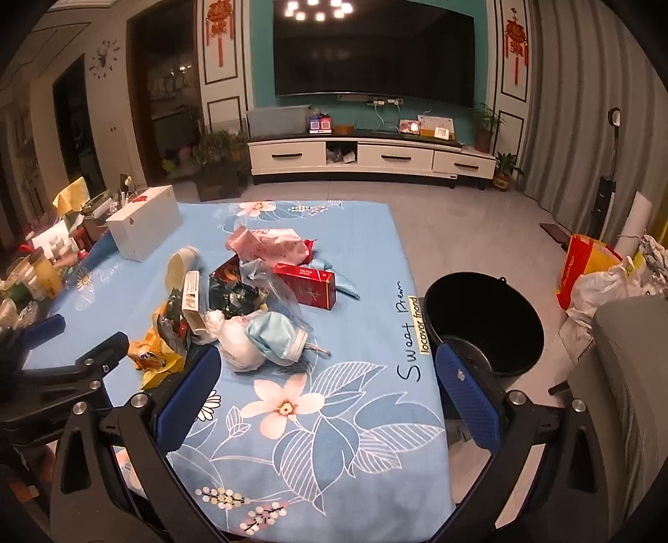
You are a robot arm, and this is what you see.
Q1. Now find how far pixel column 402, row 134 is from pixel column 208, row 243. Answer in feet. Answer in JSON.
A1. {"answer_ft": 6.0}

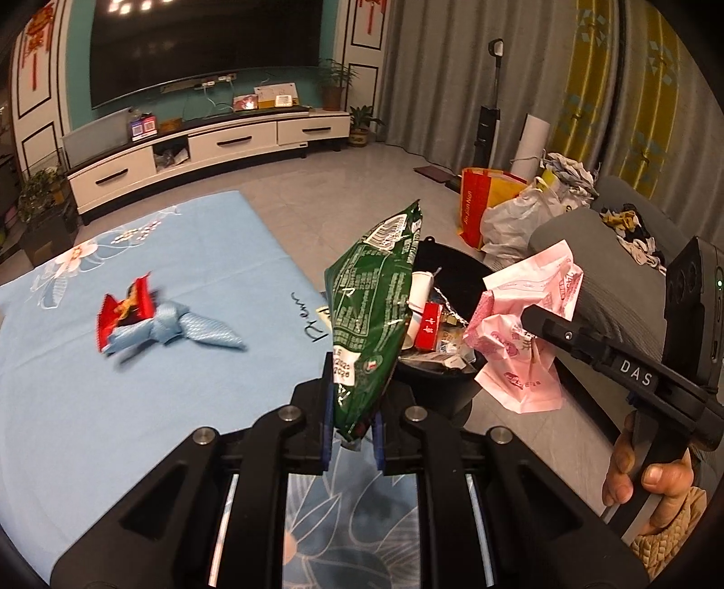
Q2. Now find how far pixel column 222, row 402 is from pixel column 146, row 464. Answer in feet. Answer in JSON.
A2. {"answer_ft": 0.3}

